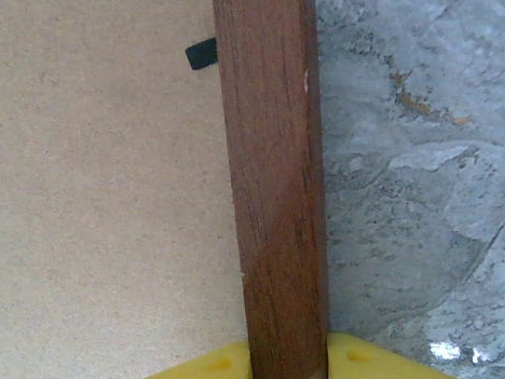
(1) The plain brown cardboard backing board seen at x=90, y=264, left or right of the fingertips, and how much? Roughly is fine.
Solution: left: 5 cm
